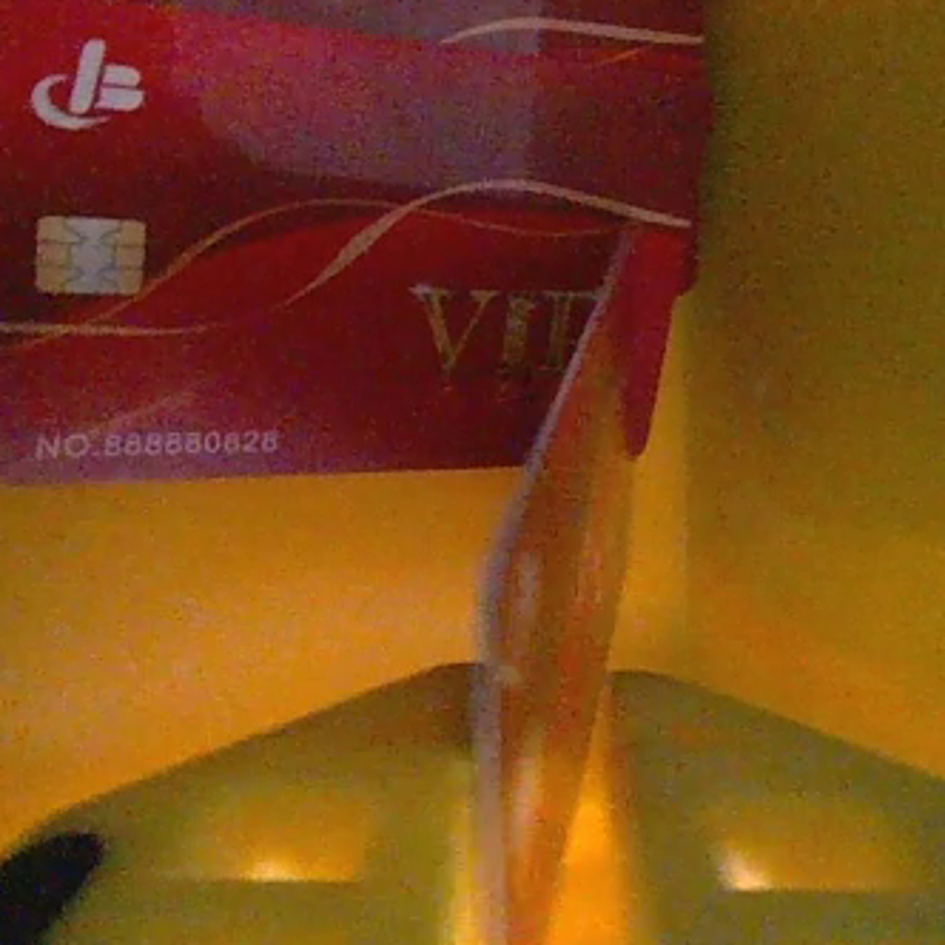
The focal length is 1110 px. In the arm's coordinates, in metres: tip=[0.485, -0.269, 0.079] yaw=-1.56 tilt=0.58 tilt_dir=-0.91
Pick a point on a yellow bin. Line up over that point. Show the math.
Yellow bin: at (923, 482)
Spot straight below the gripper: (355, 540)
Error right in the picture ≈ 0.052 m
Error up in the picture ≈ 0.012 m
Picture right, in the arm's axes = (cos(yaw), sin(yaw)) = (cos(-1.56), sin(-1.56)) = (0.011, -1.000)
Picture up, in the arm's axes = (-sin(yaw), cos(yaw)) = (1.000, 0.011)
Move = error right × picture right + error up × picture up = 0.052 × (0.011, -1.000) + 0.012 × (1.000, 0.011) = (0.013, -0.052) m
Goal = tip + move = (0.485, -0.269) + (0.013, -0.052) = (0.498, -0.321) m
Distance to move = √(0.013² + (-0.052)²) = 0.054 m
Already lined up (within 0.02 m)? 0.054 ≥ 0.02, so no
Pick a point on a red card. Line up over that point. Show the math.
Red card: at (286, 246)
Spot straight below the gripper: (355, 540)
Error right in the picture ≈ -0.009 m
Error up in the picture ≈ 0.038 m
Picture right, in the arm's axes = (cos(yaw), sin(yaw)) = (cos(-1.56), sin(-1.56)) = (0.011, -1.000)
Picture up, in the arm's axes = (-sin(yaw), cos(yaw)) = (1.000, 0.011)
Move = error right × picture right + error up × picture up = -0.009 × (0.011, -1.000) + 0.038 × (1.000, 0.011) = (0.038, 0.009) m
Goal = tip + move = (0.485, -0.269) + (0.038, 0.009) = (0.523, -0.260) m
Distance to move = √(0.038² + 0.009²) = 0.039 m
Already lined up (within 0.02 m)? 0.039 ≥ 0.02, so no
